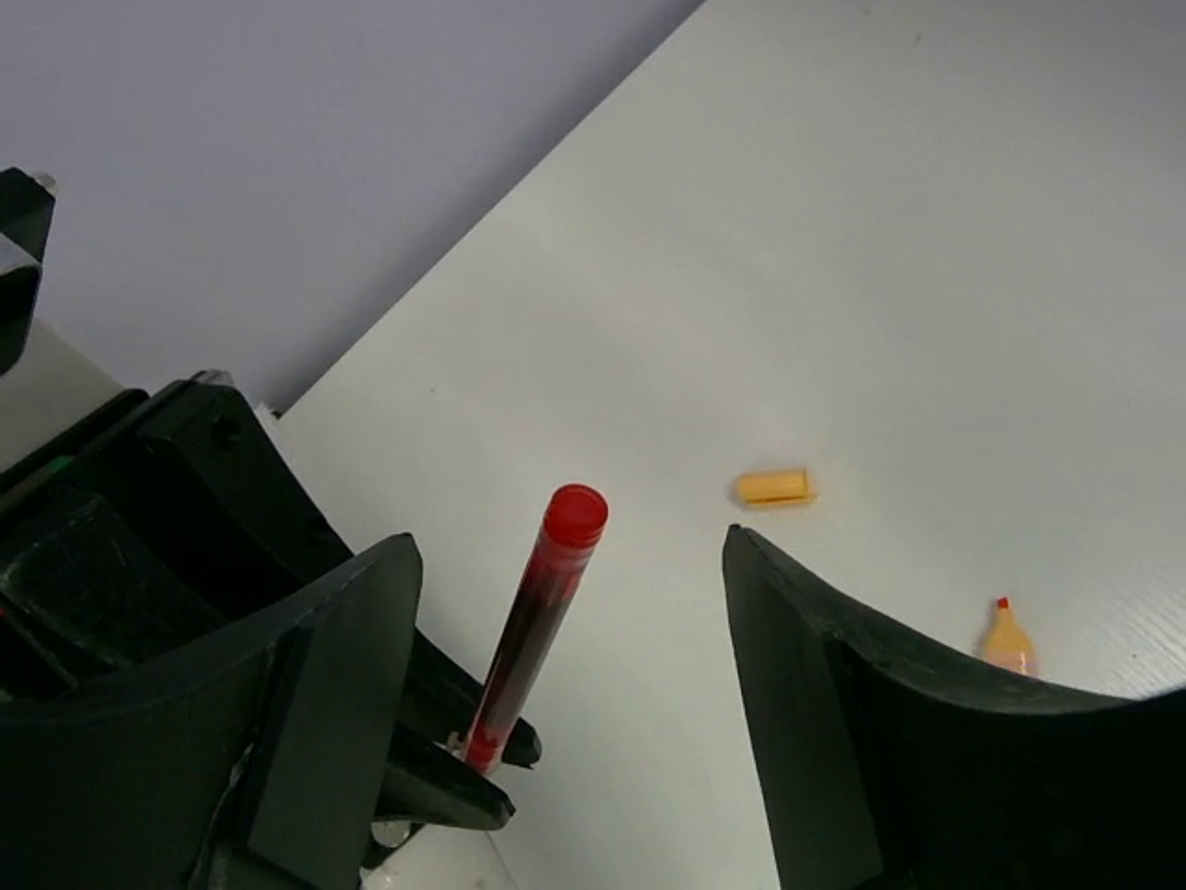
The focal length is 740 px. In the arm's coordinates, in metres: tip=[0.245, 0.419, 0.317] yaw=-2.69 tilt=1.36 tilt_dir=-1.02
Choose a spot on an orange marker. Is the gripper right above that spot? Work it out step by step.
Orange marker: pixel (1007, 648)
Spot straight below the gripper: (801, 709)
Offset right in the picture ≈ 0.102 m
Offset up in the picture ≈ 0.020 m
Picture right, in the arm's axes = (cos(yaw), sin(yaw)) = (cos(-2.69), sin(-2.69)) = (-0.900, -0.436)
Picture up, in the arm's axes = (-sin(yaw), cos(yaw)) = (0.436, -0.900)
Move = offset right · picture right + offset up · picture up = 0.102 · (-0.900, -0.436) + 0.020 · (0.436, -0.900) = (-0.083, -0.062) m
Goal = tip + move = (0.245, 0.419) + (-0.083, -0.062) = (0.162, 0.357) m
Length of the move = √((-0.083)² + (-0.062)²) = 0.104 m
Lined up (within 0.02 m)? 0.104 ≥ 0.02, so no
